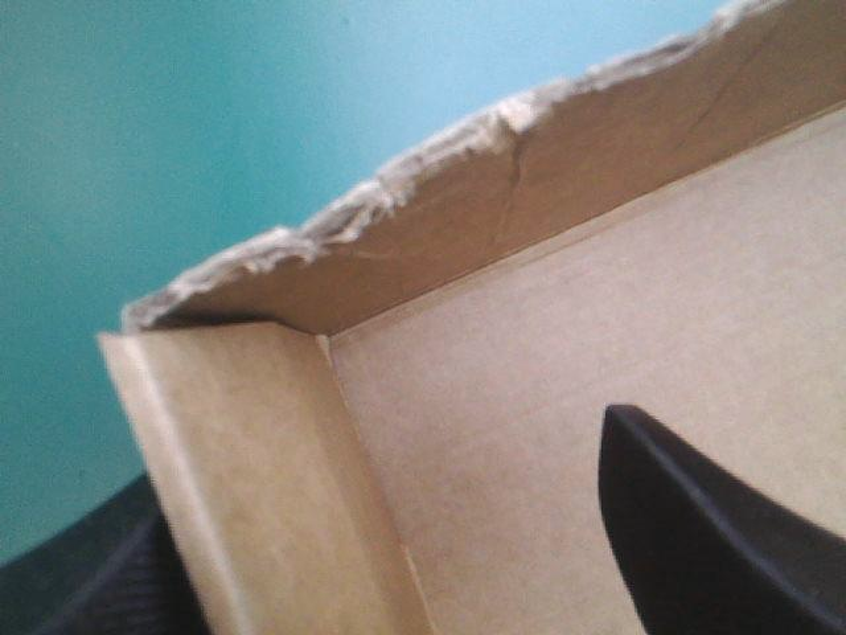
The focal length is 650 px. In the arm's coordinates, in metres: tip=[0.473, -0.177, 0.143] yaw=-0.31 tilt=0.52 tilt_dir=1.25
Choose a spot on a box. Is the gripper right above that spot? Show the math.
Box: pixel (365, 397)
Where the gripper would land: (424, 436)
Gap right in the image: about -0.015 m
Gap up in the image: about 0.011 m
Image right, in the arm's axes = (cos(yaw), sin(yaw)) = (cos(-0.31), sin(-0.31)) = (0.952, -0.305)
Image up, in the arm's axes = (-sin(yaw), cos(yaw)) = (0.305, 0.952)
Move = gap right * image right + gap up * image up = -0.015 * (0.952, -0.305) + 0.011 * (0.305, 0.952) = (-0.011, 0.015) m
Target = tip + move = (0.473, -0.177) + (-0.011, 0.015) = (0.462, -0.162) m
Length of the move = sqrt((-0.011)^2 + 0.015^2) = 0.019 m
Lined up (within 0.02 m)? 0.019 < 0.02, so yes
